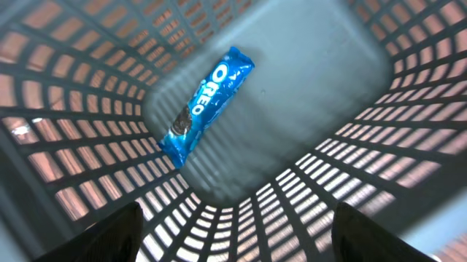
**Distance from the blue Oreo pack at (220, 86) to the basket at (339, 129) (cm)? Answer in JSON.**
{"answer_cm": 18.6}

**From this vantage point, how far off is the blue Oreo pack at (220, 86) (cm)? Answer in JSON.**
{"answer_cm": 34.5}

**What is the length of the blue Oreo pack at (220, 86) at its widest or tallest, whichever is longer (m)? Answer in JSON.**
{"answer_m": 0.187}

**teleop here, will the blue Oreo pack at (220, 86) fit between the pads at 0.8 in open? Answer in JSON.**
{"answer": false}

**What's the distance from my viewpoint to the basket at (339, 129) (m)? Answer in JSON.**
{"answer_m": 0.346}

